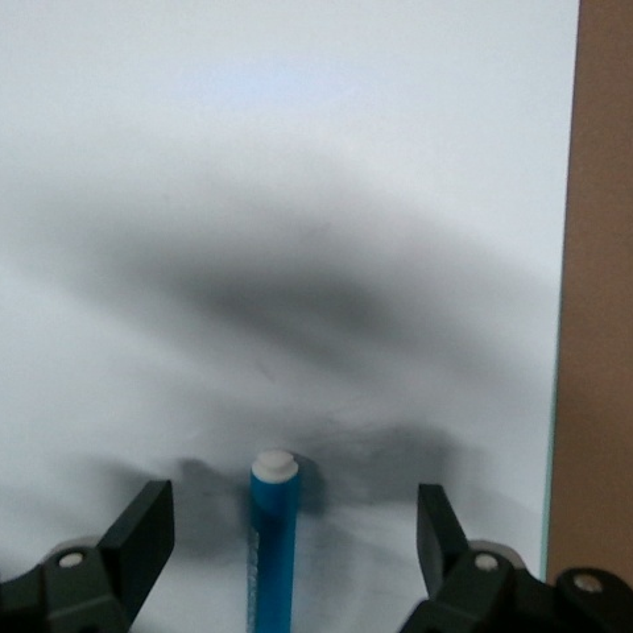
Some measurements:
**How far should the fingers shift up or down, in the wrist frame, to be in line with the blue marker?**
Jog 1.9 centimetres down.

**Sideways adjustment for the blue marker?**
Around 0.9 centimetres left.

**How far ahead of the fingertips is the blue marker, measured along the gripper's pointing direction?**
Looks like 0.6 centimetres.

